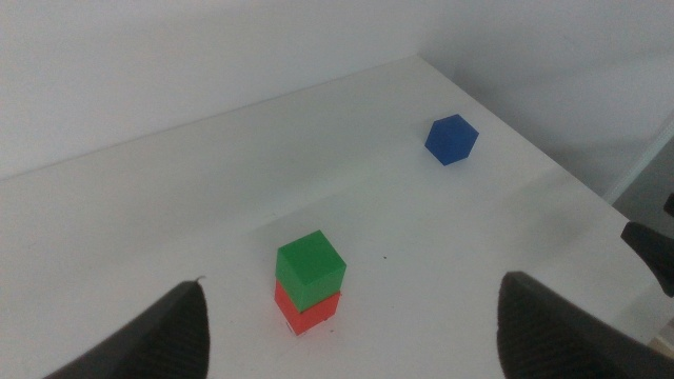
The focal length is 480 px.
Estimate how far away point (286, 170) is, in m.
0.662
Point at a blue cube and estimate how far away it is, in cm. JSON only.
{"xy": [453, 136], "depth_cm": 68.8}
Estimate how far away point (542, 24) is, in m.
0.872
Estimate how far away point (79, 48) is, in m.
0.546
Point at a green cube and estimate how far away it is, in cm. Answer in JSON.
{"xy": [310, 263], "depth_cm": 45.1}
